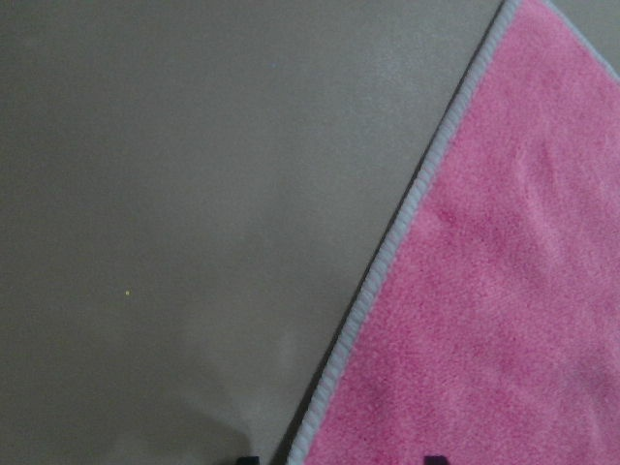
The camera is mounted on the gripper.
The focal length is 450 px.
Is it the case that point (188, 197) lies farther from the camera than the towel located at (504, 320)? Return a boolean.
False
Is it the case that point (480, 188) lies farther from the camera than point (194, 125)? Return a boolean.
True
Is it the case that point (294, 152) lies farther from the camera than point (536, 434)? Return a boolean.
False
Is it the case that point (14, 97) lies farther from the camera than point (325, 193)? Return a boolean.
False
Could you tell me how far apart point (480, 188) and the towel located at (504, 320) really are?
Roughly 5.8 centimetres.
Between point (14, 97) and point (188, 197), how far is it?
Looks like 5.6 centimetres.
